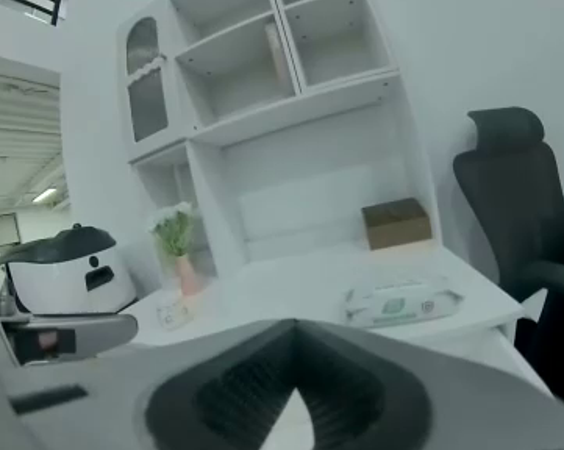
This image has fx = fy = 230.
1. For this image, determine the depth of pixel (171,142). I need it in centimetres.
73.6 cm
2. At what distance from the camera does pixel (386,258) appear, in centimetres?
60.3 cm
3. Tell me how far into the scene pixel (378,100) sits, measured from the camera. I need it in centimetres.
71.7 cm
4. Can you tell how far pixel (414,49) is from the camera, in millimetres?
653 mm
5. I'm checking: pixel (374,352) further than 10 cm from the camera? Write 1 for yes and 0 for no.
0
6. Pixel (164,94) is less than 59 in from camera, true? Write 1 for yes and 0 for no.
1
